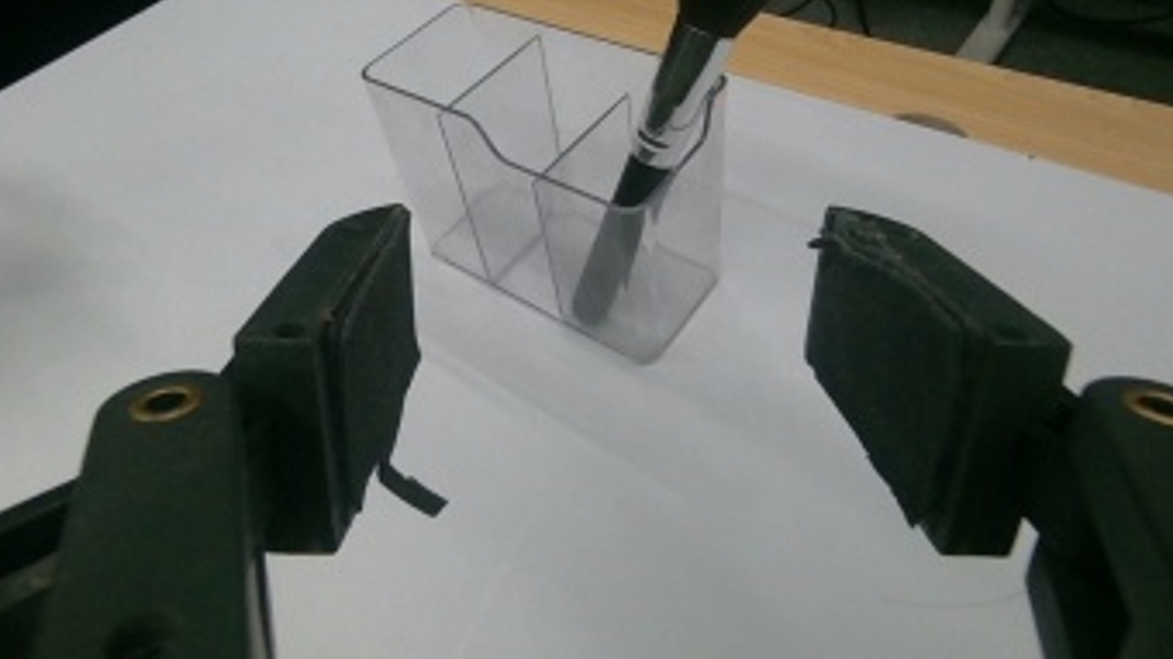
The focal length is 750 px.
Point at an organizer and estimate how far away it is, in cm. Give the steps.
Location: (508, 98)
Edge pixels: (372, 96), (720, 238)
Span in the image = sqrt((720 - 372)^2 + (238 - 96)^2) = 376 px
Physical span: about 14.5 cm
Depth = focal length * physical span / span in the image = 750 * 14.5 / 376 = 28.9 cm
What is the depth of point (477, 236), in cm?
31.0
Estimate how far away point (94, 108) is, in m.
0.50
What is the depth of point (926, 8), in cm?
164.9
